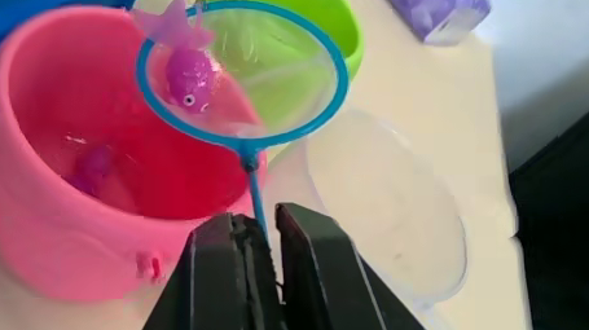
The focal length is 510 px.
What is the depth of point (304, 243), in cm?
7.4
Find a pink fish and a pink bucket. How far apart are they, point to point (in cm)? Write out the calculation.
Pink fish: at (190, 69), depth ≈ 17.9 cm
Pink bucket: at (58, 237), depth ≈ 17.8 cm
Offset across the image ≈ 7.5 cm
Depth offset = 17.9 - 17.8 = 0.1 cm
Distance = √(offset across the image² + depth offset²) = √(7.5² + 0.1²) = 7.5 cm
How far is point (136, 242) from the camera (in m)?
0.17
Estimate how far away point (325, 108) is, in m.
0.20
